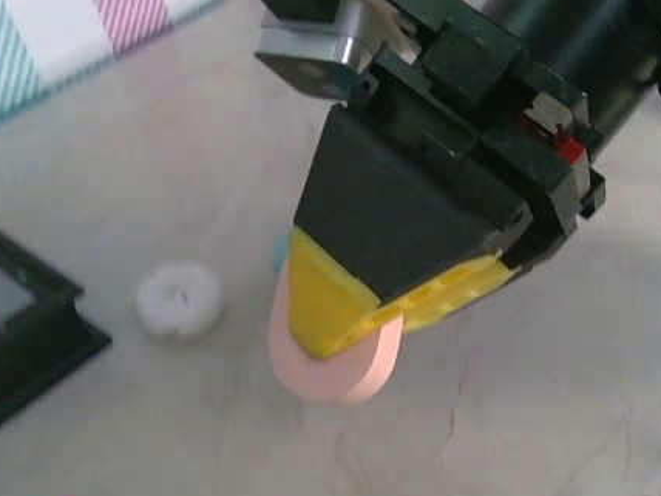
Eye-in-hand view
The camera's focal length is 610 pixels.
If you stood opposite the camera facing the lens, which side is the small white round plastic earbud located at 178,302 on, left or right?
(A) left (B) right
B
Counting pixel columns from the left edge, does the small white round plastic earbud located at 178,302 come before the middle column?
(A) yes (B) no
A
